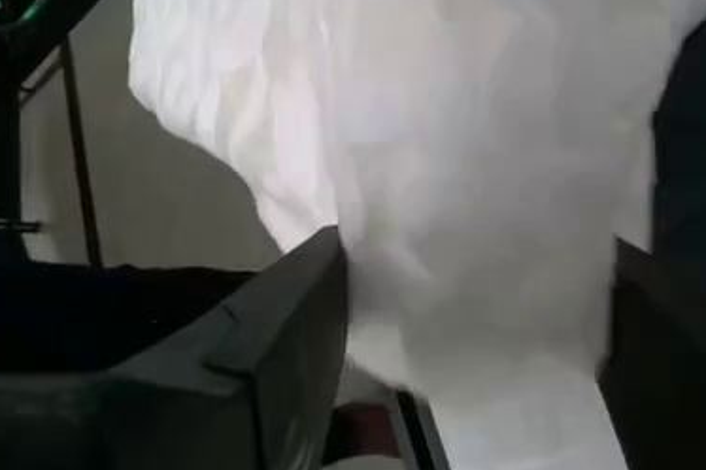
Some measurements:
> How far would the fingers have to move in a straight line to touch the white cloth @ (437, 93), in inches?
My estimate: 1.2 inches.
